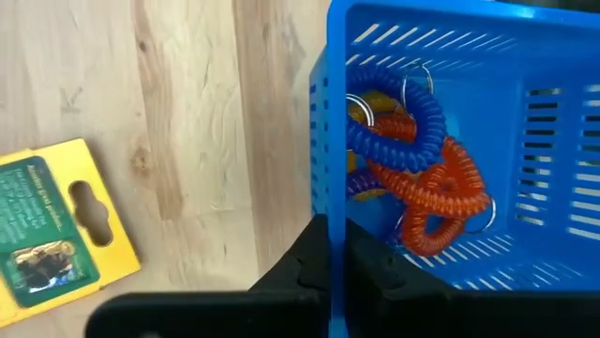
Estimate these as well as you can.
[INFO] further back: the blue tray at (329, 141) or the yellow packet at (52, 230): yellow packet
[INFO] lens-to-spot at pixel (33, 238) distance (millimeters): 132
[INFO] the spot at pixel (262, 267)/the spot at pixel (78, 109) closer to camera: spot at pixel (78, 109)
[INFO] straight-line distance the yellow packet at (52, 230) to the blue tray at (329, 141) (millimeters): 135
